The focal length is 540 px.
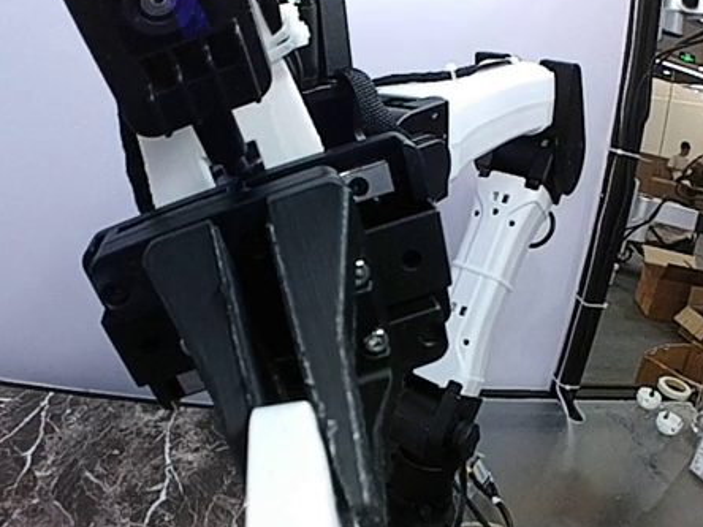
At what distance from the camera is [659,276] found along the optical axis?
10.074 ft

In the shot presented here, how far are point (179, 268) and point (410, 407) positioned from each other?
369 mm

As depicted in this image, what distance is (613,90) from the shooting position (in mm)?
602

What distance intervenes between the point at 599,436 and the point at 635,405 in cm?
12.7

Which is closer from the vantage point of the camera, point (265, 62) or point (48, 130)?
point (265, 62)

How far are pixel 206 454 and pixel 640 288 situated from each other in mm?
3396

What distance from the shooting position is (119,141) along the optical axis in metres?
0.612

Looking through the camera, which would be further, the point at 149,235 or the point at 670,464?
the point at 670,464

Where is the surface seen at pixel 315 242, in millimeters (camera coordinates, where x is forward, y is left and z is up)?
(116, 8, 4)

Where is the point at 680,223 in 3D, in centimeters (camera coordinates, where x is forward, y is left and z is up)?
(63.1, -43.5, 6.0)

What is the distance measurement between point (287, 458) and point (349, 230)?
54mm

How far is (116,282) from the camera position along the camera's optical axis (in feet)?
0.443

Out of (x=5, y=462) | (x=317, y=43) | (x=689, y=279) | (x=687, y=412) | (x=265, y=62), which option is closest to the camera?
(x=265, y=62)

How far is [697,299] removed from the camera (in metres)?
3.091

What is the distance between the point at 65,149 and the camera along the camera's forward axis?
0.608 m

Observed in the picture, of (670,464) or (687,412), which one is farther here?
(687,412)

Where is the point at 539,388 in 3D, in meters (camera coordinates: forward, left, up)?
(0.741, -0.273, -0.178)

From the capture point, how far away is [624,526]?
484 millimetres

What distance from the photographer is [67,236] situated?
2.105ft

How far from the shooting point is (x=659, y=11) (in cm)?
55.0

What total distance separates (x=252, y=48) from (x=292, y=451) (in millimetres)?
87

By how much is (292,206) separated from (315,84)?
0.105m

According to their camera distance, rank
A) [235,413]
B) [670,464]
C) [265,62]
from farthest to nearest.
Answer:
[670,464], [265,62], [235,413]
